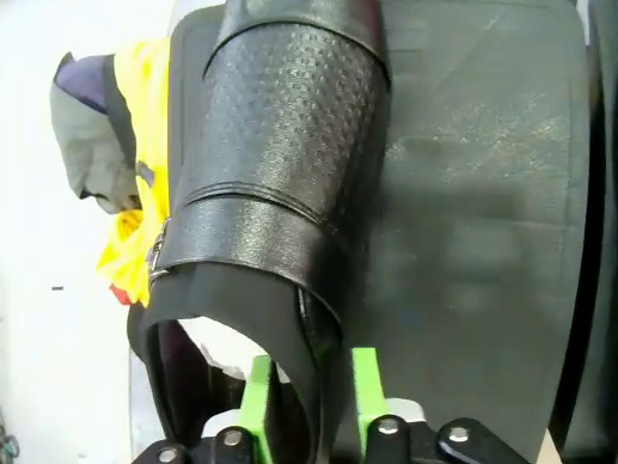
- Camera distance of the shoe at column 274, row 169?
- approx. 0.137 meters
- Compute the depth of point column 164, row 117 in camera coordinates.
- approx. 0.563 meters
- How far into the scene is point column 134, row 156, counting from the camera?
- approx. 0.656 meters
